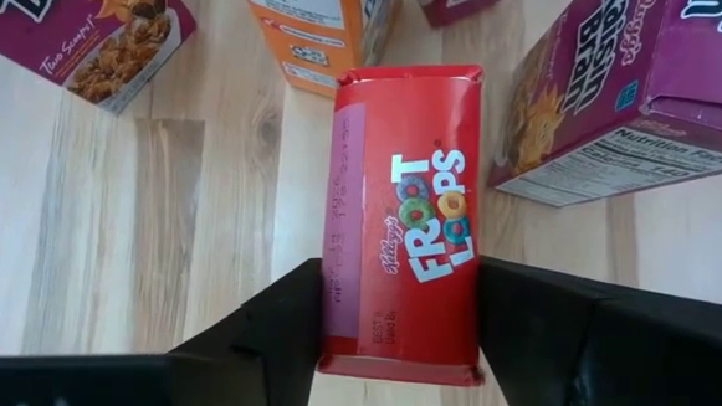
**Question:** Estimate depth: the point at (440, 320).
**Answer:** 0.090 m

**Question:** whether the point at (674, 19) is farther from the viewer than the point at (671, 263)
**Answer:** no

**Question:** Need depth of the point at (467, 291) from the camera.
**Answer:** 0.092 m

